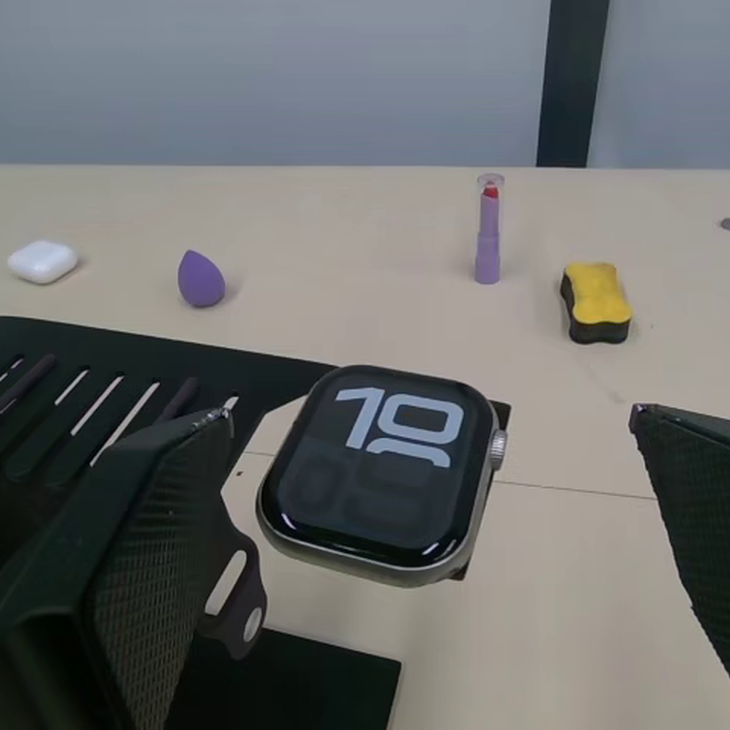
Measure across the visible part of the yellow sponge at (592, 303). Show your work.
True size ~ 4.0 cm
Edge pixels: (564, 303), (628, 303)
Apparent size = 628 - 564 = 64 px
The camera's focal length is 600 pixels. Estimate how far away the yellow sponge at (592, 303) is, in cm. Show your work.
Depth = focal length * true size / apparent size = 600 * 4.0 / 64 = 37.5 cm
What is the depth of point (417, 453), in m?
0.104
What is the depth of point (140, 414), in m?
0.131
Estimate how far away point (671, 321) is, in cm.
40.6
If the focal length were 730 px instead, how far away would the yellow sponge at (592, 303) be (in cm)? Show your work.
Depth = focal length * true size / apparent size = 730 * 4.0 / 64 = 45.6 cm
